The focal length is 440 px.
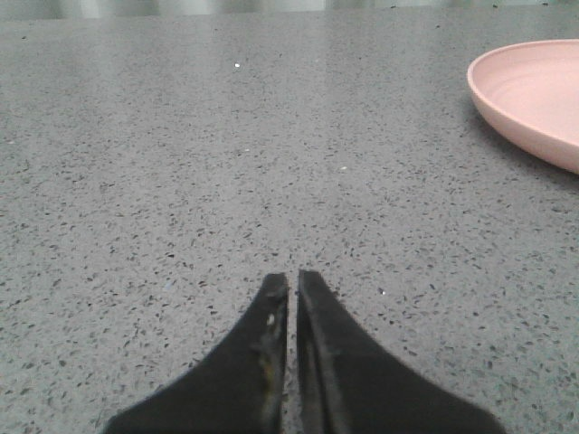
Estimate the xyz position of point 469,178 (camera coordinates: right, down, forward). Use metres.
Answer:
(0.099, -0.011, 0.248)

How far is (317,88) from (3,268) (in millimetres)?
259

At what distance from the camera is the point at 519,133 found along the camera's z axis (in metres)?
0.244

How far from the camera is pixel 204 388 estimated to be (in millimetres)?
62

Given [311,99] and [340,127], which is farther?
[311,99]

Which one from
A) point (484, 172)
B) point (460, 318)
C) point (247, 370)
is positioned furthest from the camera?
point (484, 172)

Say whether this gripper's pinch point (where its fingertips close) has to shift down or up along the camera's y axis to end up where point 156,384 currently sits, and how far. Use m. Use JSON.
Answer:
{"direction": "down", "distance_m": 0.029}

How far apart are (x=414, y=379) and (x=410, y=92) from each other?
0.319 m

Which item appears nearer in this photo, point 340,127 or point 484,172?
point 484,172

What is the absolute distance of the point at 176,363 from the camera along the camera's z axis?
0.511 ft

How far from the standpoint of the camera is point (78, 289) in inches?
7.35

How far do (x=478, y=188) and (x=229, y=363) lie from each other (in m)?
0.206

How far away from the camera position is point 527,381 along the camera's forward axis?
0.484ft

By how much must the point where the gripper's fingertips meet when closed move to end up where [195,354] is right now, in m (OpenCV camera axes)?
(-0.033, 0.022, 0.043)

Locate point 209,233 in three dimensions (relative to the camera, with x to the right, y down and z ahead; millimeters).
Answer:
(-39, 17, 215)

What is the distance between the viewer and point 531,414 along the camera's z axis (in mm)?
138

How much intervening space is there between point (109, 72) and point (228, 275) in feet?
0.996

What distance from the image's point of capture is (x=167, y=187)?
9.84 inches

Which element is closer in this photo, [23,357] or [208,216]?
[23,357]

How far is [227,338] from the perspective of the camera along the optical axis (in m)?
0.079

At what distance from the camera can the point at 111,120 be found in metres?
0.327

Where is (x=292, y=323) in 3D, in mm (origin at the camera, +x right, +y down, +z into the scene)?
(1, 30, 106)

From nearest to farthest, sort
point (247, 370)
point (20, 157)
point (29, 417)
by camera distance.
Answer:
1. point (247, 370)
2. point (29, 417)
3. point (20, 157)

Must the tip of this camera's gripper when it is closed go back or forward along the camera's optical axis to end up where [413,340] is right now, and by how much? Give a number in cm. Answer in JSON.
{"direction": "forward", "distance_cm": 4.5}

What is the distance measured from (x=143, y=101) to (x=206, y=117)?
0.064 meters

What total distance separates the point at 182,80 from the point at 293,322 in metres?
0.332

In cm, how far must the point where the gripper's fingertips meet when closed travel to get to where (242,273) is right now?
7.8
